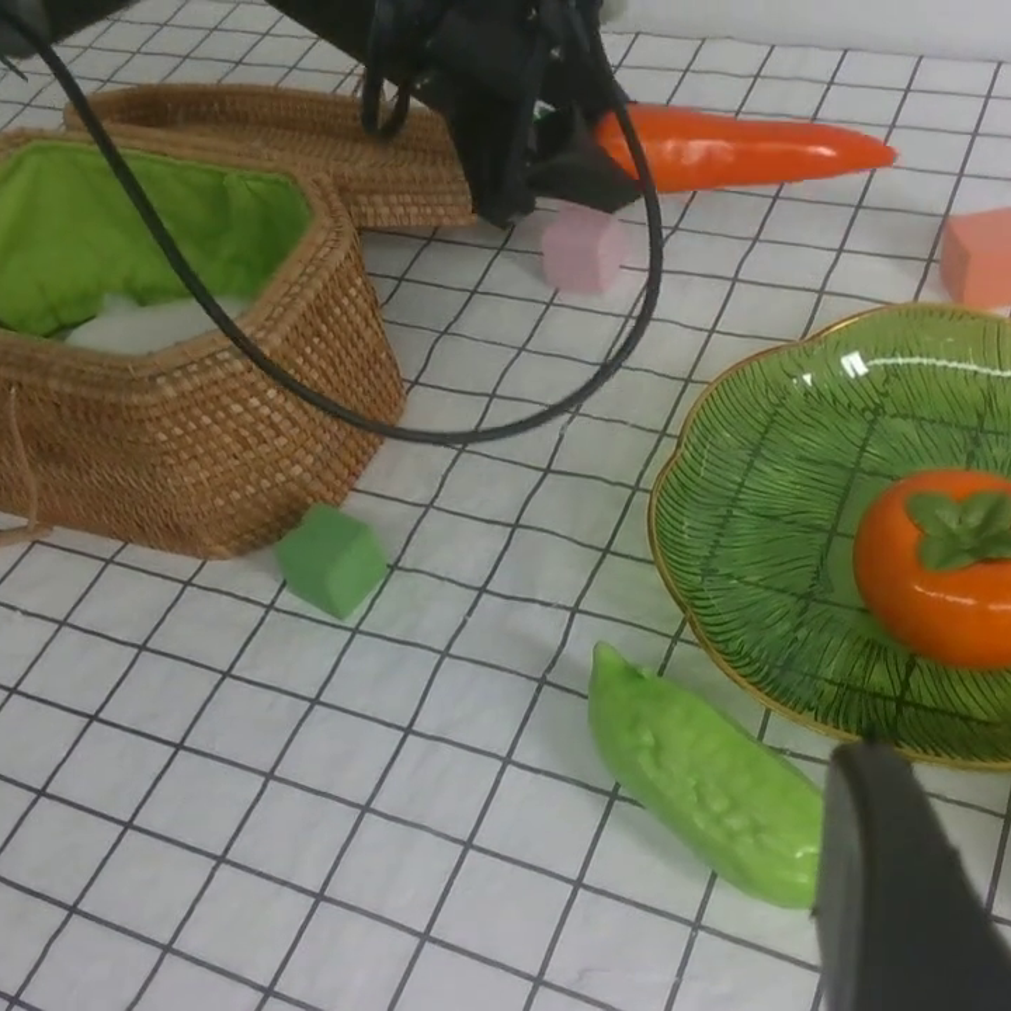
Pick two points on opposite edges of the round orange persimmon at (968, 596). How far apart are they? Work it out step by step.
True size ≈ 8.1 cm
Edges: (968, 471), (968, 667)
Apparent size = 667 − 471 = 196 px
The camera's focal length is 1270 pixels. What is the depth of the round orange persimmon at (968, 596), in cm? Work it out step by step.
Distance from the camera = focal length × true size / apparent size = 1270 × 8.1 / 196 = 52.5 cm
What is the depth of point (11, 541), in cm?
63.9
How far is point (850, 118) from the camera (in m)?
0.798
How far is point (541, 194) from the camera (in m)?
0.546
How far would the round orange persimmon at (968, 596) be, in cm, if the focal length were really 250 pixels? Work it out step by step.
Distance from the camera = focal length × true size / apparent size = 250 × 8.1 / 196 = 10.3 cm
